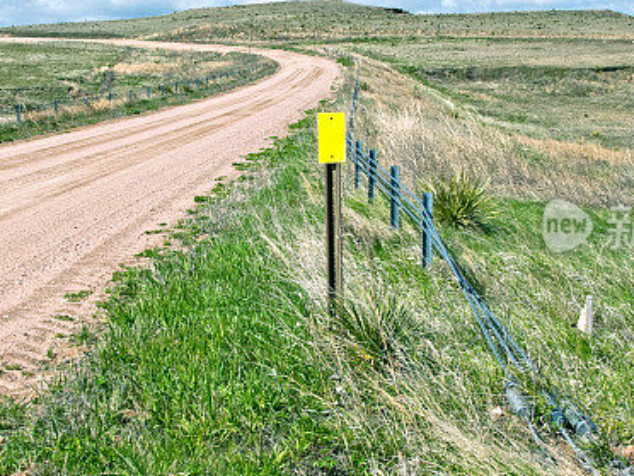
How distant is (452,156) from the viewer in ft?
50.6

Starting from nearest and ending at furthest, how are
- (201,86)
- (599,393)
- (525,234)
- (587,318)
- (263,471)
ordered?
(263,471) < (599,393) < (587,318) < (525,234) < (201,86)

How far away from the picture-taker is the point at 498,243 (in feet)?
35.1

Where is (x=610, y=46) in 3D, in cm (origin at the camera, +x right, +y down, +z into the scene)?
(2732, -1792, 8102)

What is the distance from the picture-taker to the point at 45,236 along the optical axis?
10.3m

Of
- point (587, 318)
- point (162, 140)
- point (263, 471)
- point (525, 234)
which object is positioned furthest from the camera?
point (162, 140)

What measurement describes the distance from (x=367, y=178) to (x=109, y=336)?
677 cm

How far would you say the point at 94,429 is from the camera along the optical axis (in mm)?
4832

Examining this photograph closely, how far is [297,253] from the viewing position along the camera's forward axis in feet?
25.2

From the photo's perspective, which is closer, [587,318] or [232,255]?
[587,318]

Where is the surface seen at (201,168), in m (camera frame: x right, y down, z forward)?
(-2.30, -1.39, 16.43)

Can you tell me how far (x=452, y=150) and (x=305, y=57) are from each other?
53616 mm

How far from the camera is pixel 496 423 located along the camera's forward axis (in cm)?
489

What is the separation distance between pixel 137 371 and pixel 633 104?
43.5 metres

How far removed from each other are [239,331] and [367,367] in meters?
1.19

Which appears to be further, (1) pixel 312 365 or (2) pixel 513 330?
(2) pixel 513 330

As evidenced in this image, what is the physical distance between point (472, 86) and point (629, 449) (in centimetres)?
5003

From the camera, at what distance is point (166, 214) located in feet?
39.0

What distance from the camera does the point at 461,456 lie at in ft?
13.7

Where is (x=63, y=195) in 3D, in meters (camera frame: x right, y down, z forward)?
(-4.11, -0.69, 13.22)

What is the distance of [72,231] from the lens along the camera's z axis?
1065 centimetres

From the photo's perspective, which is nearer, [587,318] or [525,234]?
[587,318]

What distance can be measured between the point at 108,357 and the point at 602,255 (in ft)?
21.1
